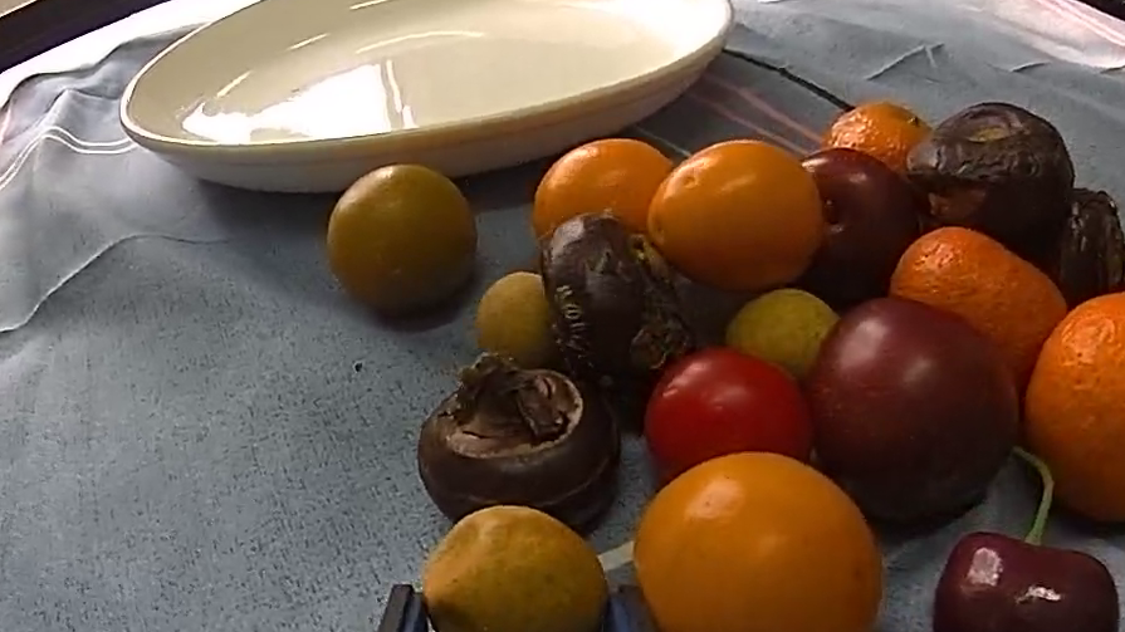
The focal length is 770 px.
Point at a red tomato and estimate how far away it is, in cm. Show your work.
Location: (728, 412)
Endpoints: (645, 424), (804, 396)
Apparent span = sqrt((804 - 645)^2 + (424 - 396)^2) = 161 px
True span ≈ 2.9 cm
Distance = focal length * true span / apparent span = 770 * 2.9 / 161 = 13.9 cm
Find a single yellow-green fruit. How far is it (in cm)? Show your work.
Location: (401, 239)
Endpoints: (401, 165), (401, 317)
Apparent span = 317 - 165 = 152 px
True span ≈ 3.9 cm
Distance = focal length * true span / apparent span = 770 * 3.9 / 152 = 19.8 cm
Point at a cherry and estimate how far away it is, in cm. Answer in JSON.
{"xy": [1023, 626], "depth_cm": 8.5}
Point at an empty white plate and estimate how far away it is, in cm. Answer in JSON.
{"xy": [436, 67], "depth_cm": 31.7}
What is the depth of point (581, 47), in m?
0.315
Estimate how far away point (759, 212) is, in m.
0.148
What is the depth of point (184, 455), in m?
0.170
